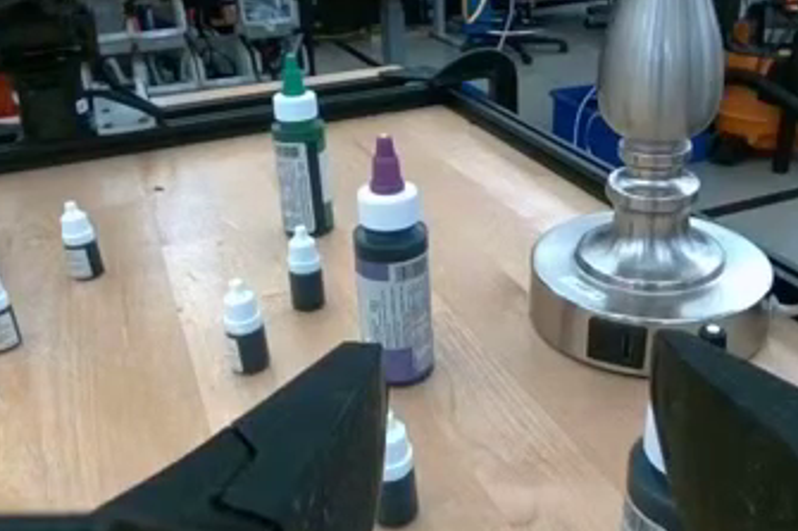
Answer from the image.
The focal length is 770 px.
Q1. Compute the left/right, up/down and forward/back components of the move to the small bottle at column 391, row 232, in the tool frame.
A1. The gripper should go 1.4 inches to the left, 2.6 inches down and 8.7 inches forward.

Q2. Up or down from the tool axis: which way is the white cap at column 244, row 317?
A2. For pointing at the white cap at column 244, row 317, the required vertical shift in the gripper's frame is down.

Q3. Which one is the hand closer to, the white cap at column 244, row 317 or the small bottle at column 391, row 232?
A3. The nearer one: the small bottle.

